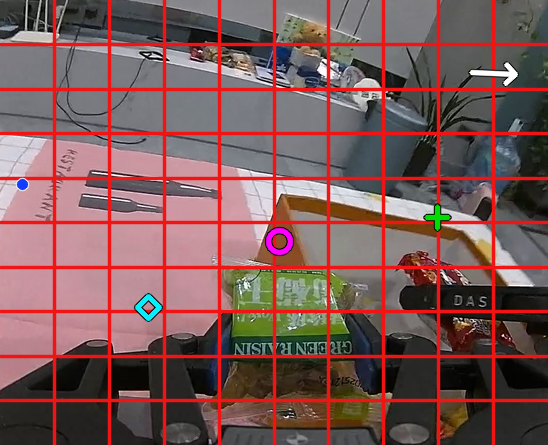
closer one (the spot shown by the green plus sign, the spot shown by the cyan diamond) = spot shown by the cyan diamond
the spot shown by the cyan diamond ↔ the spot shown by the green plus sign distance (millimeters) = 547
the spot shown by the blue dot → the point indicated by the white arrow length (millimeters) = 2505
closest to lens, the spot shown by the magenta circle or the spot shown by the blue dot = spot shown by the magenta circle
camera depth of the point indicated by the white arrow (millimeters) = 1935
